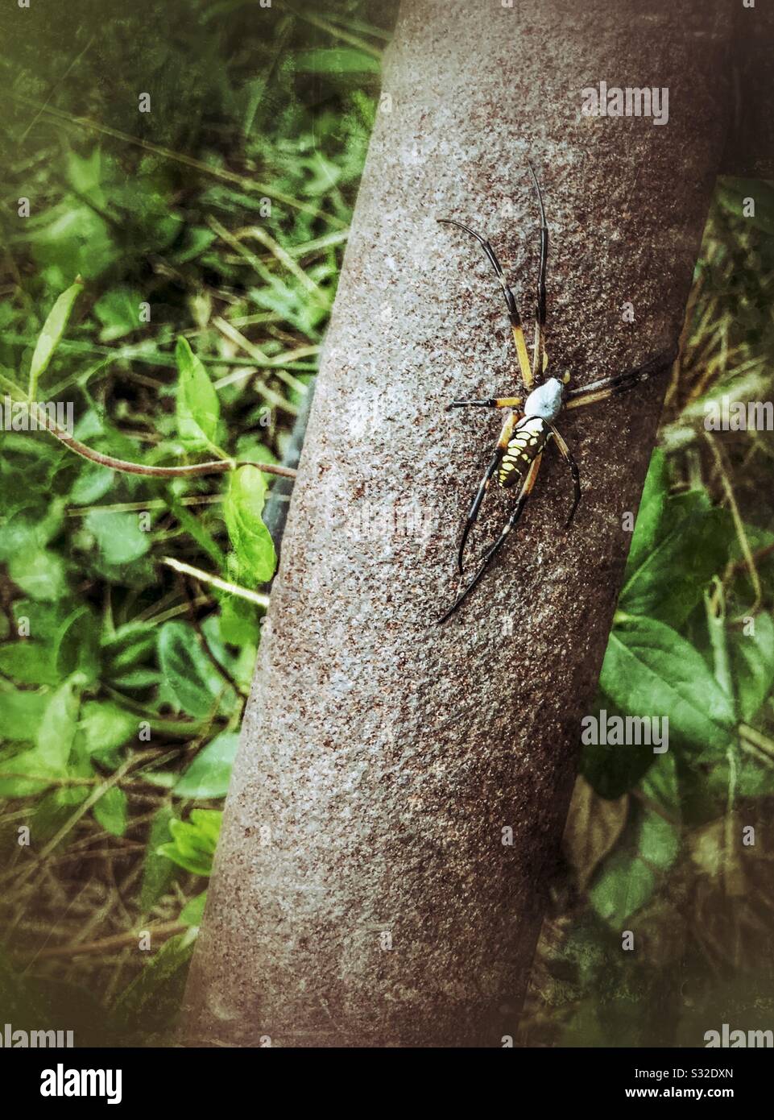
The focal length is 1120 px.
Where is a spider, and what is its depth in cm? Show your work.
Location: (531, 412)
Opposite edges: (440, 624), (531, 163)
Size in pixels = √((531 - 440)² + (624 - 163)²) = 470 px
Real size ≈ 8.3 cm
Distance from the camera = focal length × real size / size in pixels = 1120 × 8.3 / 470 = 19.8 cm
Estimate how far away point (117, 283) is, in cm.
24.3
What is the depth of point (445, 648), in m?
0.199
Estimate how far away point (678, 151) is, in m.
0.202
